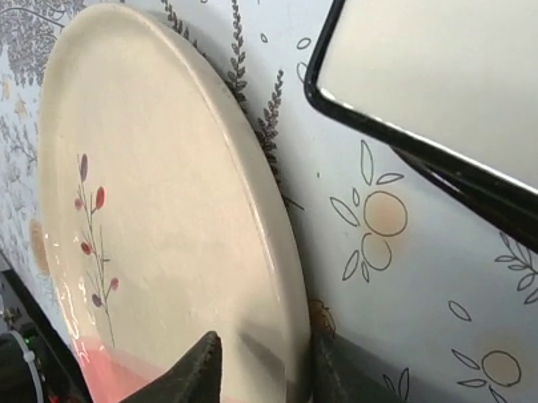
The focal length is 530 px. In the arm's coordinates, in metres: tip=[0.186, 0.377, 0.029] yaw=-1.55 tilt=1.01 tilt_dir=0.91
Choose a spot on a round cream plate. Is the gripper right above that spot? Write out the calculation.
Round cream plate: pixel (171, 248)
Where the gripper would land: (278, 340)
Error right in the picture: about -0.063 m
Error up in the picture: about 0.015 m
Picture right, in the arm's axes = (cos(yaw), sin(yaw)) = (cos(-1.55), sin(-1.55)) = (0.021, -1.000)
Picture up, in the arm's axes = (-sin(yaw), cos(yaw)) = (1.000, 0.021)
Move = error right * picture right + error up * picture up = -0.063 * (0.021, -1.000) + 0.015 * (1.000, 0.021) = (0.014, 0.063) m
New position = tip + move = (0.186, 0.377) + (0.014, 0.063) = (0.200, 0.440) m
Length of the move = sqrt(0.014^2 + 0.063^2) = 0.065 m
Lined up (within 0.02 m)? 0.065 >= 0.02, so no
